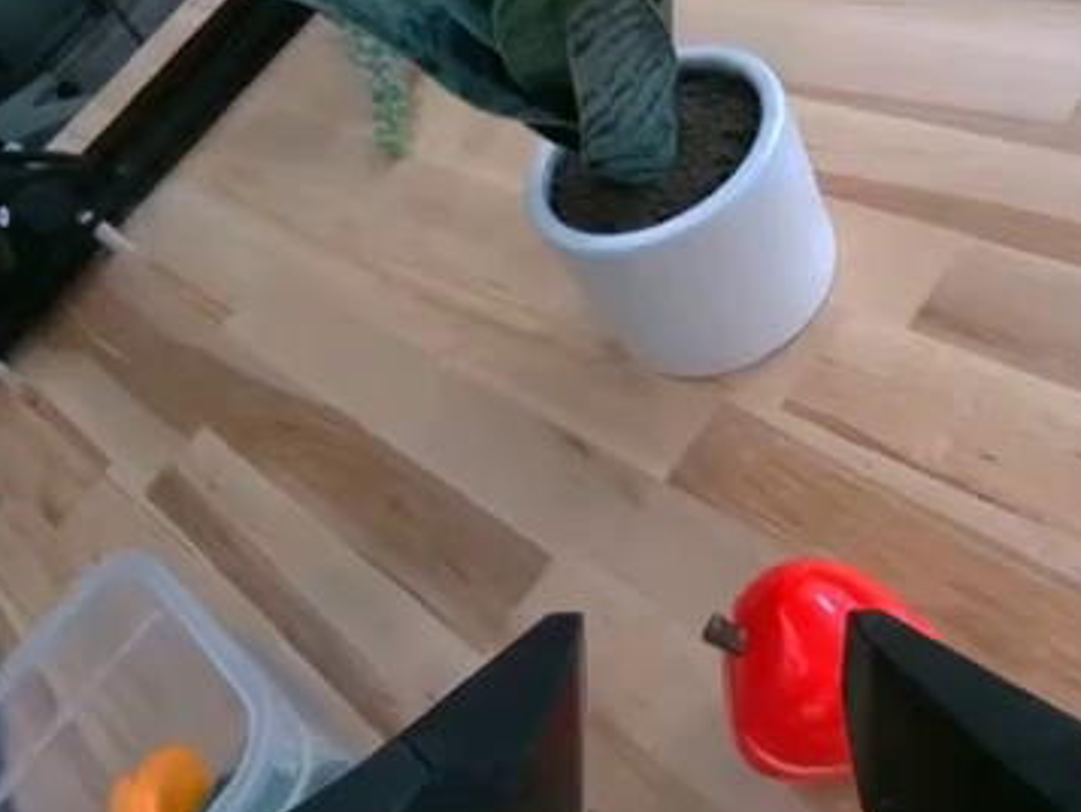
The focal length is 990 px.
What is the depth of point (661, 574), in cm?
33.8
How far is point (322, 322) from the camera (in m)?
0.49
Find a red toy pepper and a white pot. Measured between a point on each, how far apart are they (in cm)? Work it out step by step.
Red toy pepper: at (779, 643), depth ≈ 25.0 cm
White pot: at (707, 286), depth ≈ 32.7 cm
Offset across the image ≈ 10.7 cm
Depth offset = 32.7 - 25.0 = 7.7 cm
Total distance = √(offset across the image² + depth offset²) = √(10.7² + 7.7²) = 13.2 cm
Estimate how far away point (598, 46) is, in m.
0.27
